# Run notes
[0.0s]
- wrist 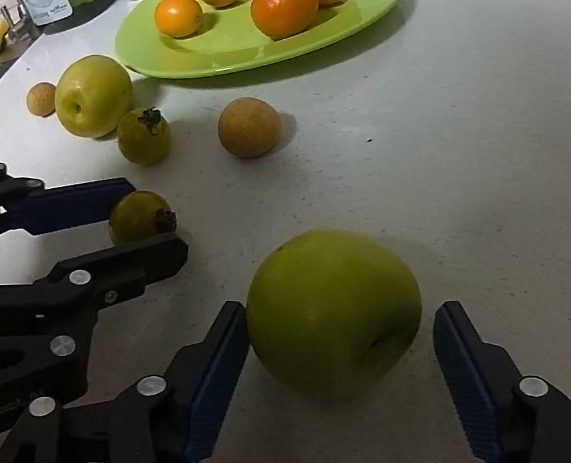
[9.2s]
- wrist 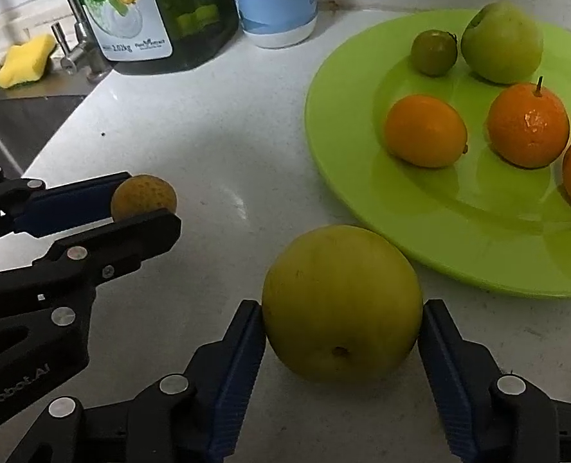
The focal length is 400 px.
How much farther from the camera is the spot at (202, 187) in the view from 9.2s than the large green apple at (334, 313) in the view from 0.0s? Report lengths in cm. 11.7 centimetres
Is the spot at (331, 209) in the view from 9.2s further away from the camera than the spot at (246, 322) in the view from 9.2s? Yes
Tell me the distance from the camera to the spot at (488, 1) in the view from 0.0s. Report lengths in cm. About 23.0 centimetres
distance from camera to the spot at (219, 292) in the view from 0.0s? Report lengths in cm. About 15.3 centimetres
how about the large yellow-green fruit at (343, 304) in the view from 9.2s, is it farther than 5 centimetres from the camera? Yes
